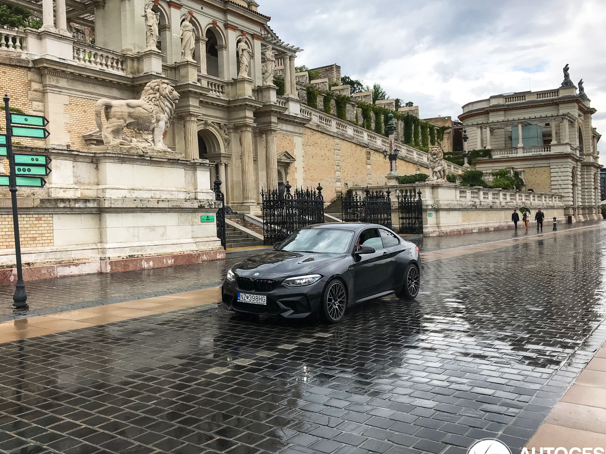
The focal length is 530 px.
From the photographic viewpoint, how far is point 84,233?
14.5 meters

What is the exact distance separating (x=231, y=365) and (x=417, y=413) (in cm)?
225

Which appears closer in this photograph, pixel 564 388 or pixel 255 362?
pixel 564 388

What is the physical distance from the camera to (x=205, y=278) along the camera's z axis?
13.2m

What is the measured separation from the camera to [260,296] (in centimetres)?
763

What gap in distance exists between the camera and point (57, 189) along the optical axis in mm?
13898

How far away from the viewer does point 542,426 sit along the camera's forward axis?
410 centimetres

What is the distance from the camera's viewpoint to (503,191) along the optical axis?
43.2m

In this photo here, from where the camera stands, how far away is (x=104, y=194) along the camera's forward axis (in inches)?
583

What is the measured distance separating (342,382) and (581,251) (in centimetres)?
1786

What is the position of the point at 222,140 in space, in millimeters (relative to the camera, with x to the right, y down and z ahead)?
(-4690, -5001, 30488)

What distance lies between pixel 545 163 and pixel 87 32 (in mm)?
52352

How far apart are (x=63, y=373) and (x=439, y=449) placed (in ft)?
13.0

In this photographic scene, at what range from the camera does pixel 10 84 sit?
21.1 meters

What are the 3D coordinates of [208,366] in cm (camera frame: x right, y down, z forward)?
(-104, 154, 581)

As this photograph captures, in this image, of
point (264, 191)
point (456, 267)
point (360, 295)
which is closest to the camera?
point (360, 295)

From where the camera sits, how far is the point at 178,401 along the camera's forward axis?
4721mm

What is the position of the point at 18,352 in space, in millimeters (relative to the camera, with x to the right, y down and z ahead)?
(-3529, 1559, 6478)

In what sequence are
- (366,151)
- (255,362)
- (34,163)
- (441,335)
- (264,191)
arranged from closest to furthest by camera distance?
(255,362) → (441,335) → (34,163) → (264,191) → (366,151)

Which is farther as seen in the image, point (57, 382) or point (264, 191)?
point (264, 191)

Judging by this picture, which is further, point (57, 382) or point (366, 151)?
point (366, 151)

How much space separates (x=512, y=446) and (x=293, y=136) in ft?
109

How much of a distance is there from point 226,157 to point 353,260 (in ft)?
76.5
